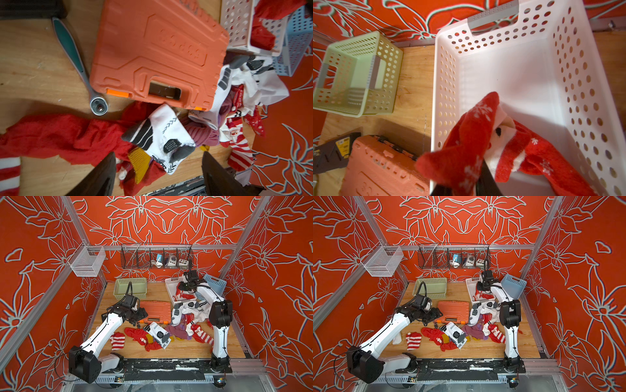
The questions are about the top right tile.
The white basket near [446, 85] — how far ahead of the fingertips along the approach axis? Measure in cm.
The white basket near [446, 85] is 13.9 cm ahead.

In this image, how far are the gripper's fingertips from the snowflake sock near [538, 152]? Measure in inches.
Looks like 4.5 in.

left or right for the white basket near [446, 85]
The answer is left.

